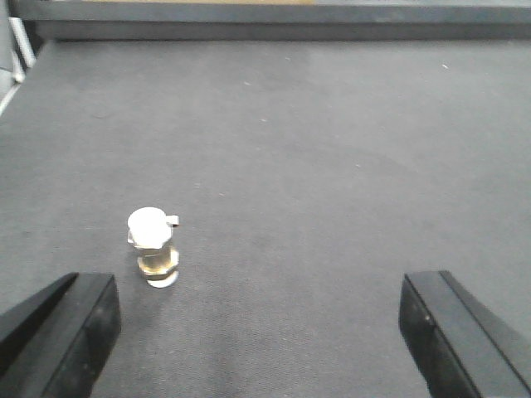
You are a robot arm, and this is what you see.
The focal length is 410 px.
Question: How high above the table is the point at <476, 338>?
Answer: It's 32.0 cm up.

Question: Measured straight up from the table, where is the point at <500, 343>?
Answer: Its height is 32.1 cm.

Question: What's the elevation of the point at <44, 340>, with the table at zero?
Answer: It's 31.4 cm up.

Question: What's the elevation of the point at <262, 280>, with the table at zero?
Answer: Its height is 0.0 cm.

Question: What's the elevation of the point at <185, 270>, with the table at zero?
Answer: Its height is 0.0 cm.

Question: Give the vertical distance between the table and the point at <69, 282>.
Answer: It's 30.4 cm up.

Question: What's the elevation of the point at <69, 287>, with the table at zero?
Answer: It's 30.4 cm up.

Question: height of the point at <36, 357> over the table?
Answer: It's 31.7 cm up.

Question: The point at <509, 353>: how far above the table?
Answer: Its height is 32.2 cm.

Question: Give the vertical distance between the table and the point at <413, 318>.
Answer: It's 30.8 cm up.

